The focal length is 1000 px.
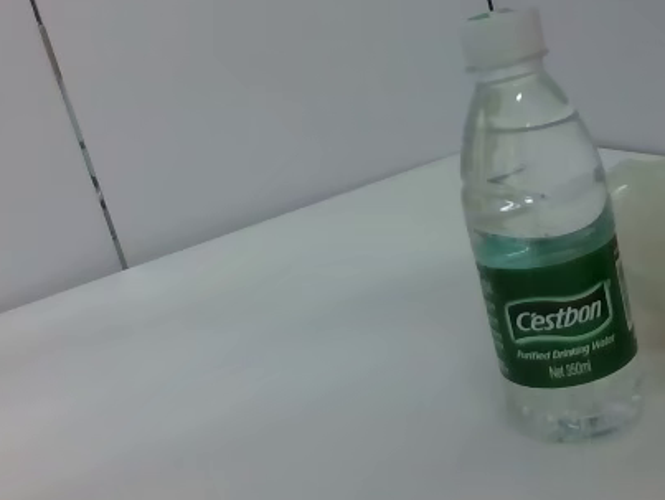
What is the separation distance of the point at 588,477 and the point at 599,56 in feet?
1.76

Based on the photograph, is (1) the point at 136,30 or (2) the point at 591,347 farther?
(1) the point at 136,30

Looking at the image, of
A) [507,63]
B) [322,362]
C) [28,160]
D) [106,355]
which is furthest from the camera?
[28,160]

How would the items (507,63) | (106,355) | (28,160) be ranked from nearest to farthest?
(507,63) → (106,355) → (28,160)

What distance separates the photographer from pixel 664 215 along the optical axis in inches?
22.20

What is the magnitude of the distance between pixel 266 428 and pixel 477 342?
0.12 meters

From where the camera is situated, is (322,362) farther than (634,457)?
Yes

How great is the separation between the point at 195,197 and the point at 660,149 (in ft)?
1.34

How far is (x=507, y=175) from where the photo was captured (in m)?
0.38

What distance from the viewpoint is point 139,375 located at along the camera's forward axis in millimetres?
629

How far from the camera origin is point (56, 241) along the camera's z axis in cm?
87.6

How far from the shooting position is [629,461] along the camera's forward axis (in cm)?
38.8

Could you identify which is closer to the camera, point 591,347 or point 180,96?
point 591,347

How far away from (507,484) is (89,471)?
224 millimetres

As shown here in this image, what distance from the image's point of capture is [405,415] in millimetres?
478

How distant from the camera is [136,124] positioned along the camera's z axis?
883 mm

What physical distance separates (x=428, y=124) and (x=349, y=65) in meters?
0.10

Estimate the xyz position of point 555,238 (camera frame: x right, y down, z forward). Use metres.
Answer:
(0.086, -0.004, 0.381)

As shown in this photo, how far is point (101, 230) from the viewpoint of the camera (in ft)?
2.92

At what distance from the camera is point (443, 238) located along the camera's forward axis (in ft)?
2.41

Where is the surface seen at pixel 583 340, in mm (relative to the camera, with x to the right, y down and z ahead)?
(99, 36, 391)

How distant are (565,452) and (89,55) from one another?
59.3cm

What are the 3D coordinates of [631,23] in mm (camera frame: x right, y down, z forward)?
(240, -182, 785)
